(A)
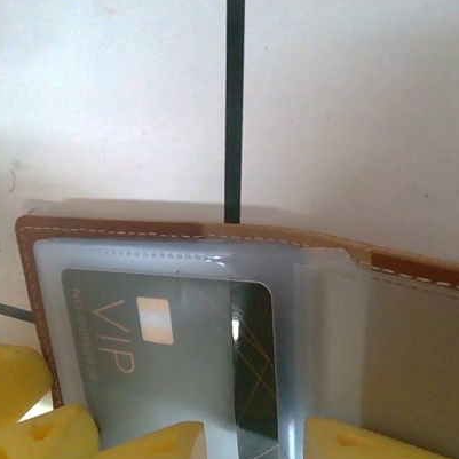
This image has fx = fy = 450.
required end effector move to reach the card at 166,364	Left 0.02m, then up 0.00m, then forward 0.02m
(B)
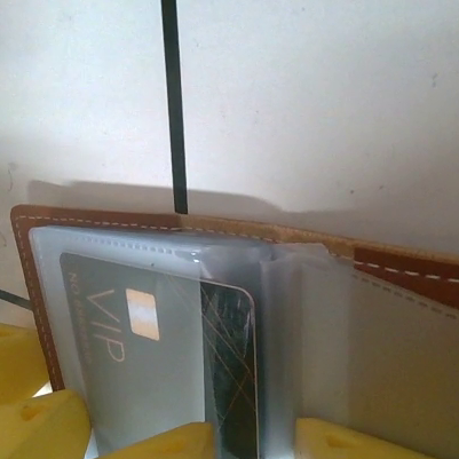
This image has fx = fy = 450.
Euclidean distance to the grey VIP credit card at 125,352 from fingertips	0.04m
